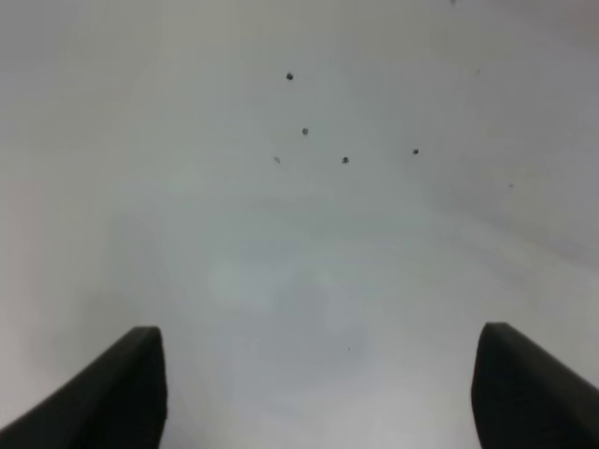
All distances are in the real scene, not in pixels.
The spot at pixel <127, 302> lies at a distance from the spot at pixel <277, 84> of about 145mm.
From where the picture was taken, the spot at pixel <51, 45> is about 273mm away.
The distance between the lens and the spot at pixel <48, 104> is 282mm.
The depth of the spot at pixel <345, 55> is 269mm.
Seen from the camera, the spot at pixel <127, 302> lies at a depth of 316mm.
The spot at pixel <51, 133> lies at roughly 287mm from the camera.
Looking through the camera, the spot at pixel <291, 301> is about 313mm away.
